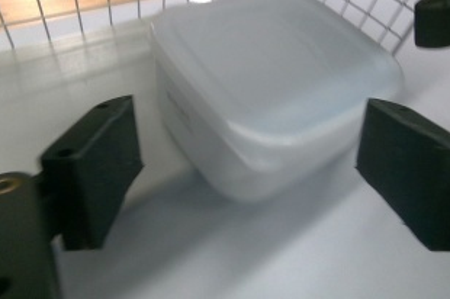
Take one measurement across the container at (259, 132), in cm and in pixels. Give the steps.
Real size ~ 13.4 cm
Opposite edges: (172, 136), (344, 21)
Size in the image = sqrt((344 - 172)**2 + (136 - 21)**2) = 207 px
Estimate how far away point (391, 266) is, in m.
0.190
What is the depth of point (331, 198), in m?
0.214
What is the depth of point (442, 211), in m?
0.075
